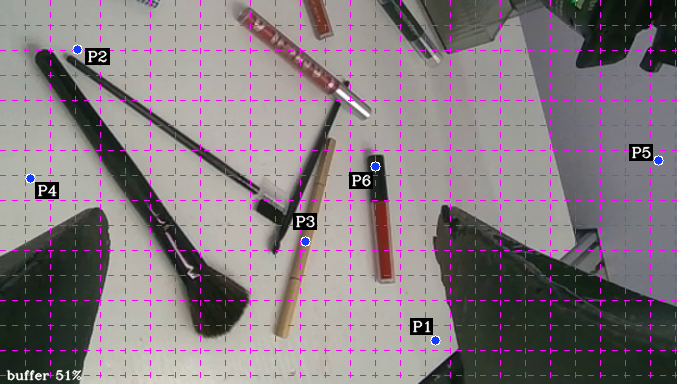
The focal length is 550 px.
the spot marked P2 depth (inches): 11.4
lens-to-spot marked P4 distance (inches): 10.4
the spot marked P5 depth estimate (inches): 29.4
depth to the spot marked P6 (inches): 18.2
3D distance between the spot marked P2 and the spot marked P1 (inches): 15.0
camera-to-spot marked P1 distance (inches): 20.1
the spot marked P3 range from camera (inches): 15.8
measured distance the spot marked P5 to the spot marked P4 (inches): 29.1
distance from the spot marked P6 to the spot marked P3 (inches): 3.9
